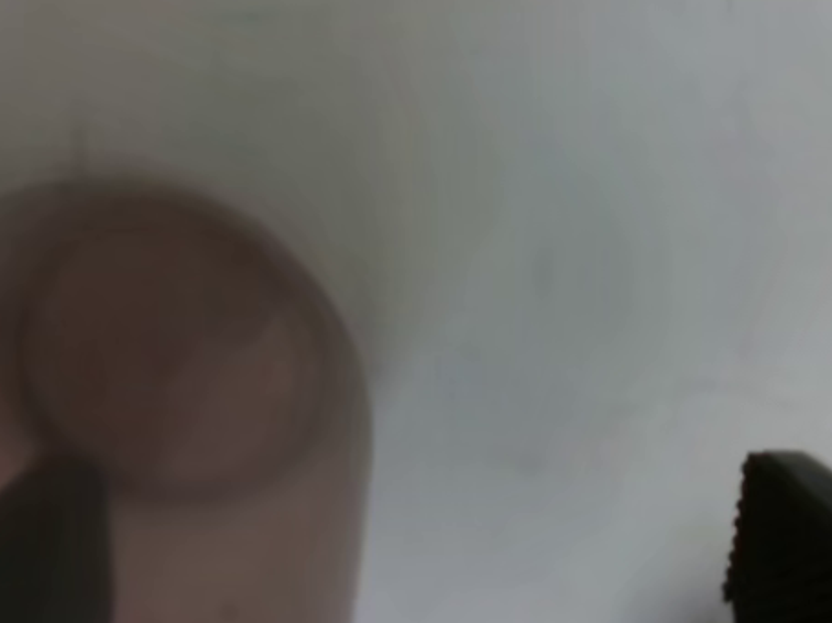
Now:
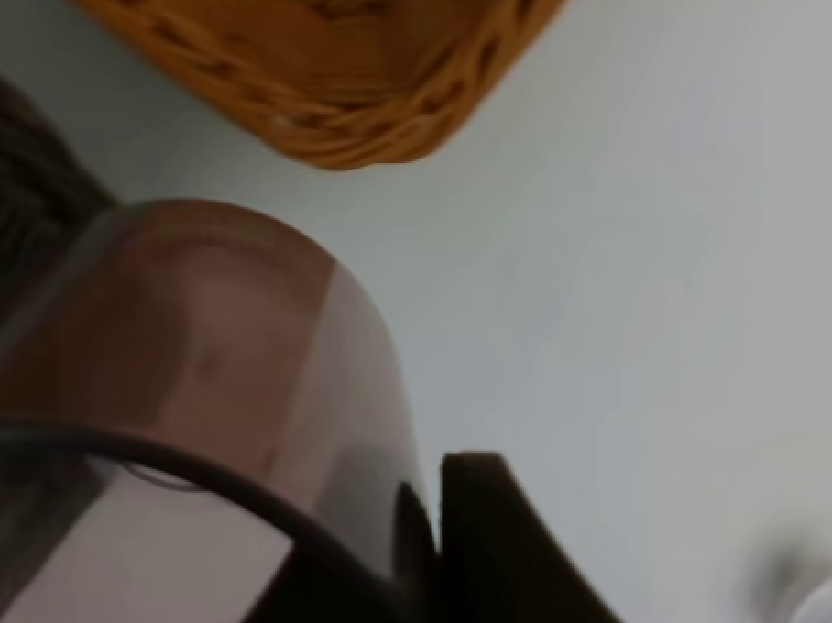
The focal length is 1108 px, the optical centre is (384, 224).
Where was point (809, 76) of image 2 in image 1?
out of view
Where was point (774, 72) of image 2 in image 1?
out of view
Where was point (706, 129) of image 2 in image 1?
out of view
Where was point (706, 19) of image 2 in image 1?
out of view
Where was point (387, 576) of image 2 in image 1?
on the gripper
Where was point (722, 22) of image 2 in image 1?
out of view
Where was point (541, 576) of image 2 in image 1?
on the gripper
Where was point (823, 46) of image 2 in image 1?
out of view
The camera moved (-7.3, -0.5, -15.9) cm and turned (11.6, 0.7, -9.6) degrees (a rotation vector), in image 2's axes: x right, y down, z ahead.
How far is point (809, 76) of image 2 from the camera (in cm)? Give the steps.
Same point in image 1: out of view, so can't triangulate
Estimated depth ≈ 28.5 cm
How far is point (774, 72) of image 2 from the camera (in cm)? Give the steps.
Same point in image 1: out of view, so can't triangulate
Estimated depth ≈ 28.6 cm
